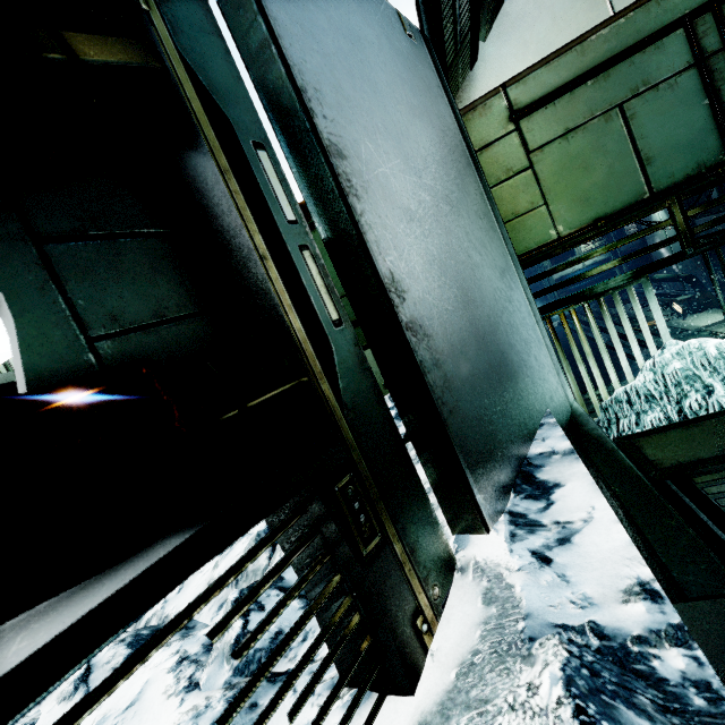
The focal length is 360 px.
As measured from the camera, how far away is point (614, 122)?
3725 mm

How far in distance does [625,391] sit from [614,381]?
1644 millimetres

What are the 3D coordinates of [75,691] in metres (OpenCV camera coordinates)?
(-1.56, 1.79, 1.97)

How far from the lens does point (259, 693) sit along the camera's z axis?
4.16ft

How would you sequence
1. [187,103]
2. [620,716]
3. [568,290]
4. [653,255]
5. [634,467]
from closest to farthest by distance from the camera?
[620,716] → [187,103] → [634,467] → [653,255] → [568,290]

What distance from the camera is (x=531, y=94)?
3.87m

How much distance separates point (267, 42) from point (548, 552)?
1809mm

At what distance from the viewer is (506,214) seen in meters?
4.16

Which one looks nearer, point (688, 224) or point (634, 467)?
point (634, 467)

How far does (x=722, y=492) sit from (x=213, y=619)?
261cm

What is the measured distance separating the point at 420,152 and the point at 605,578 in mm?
1816

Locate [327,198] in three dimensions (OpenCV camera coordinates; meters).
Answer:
(-0.11, -0.54, 1.19)

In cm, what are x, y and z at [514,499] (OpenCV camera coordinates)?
(61, 54, 144)

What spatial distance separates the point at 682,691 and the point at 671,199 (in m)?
4.69

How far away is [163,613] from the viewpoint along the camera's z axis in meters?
2.67

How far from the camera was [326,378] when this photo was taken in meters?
1.02

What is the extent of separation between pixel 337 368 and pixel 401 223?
69 centimetres

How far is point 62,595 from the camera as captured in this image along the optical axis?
647mm

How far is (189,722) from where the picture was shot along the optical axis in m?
1.24

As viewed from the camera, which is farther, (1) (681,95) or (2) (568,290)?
(2) (568,290)

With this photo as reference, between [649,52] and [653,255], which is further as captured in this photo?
[653,255]

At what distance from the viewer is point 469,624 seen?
1.01 meters

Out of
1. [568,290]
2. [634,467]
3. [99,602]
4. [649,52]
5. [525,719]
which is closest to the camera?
[99,602]
